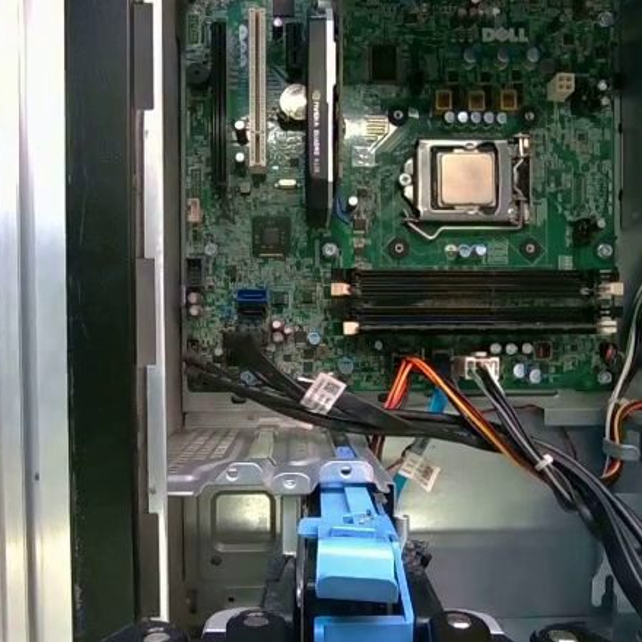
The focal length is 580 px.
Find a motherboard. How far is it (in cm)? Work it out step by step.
Pixel: (400, 161)
Endpoints: (184, 195), (615, 195)
Apparent size = 615 - 184 = 431 px
Real size ~ 24.5 cm
Distance = focal length * real size / apparent size = 580 * 24.5 / 431 = 33.0 cm
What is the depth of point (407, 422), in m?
0.262
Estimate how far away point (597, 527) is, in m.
0.261
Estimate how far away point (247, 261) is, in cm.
32.1
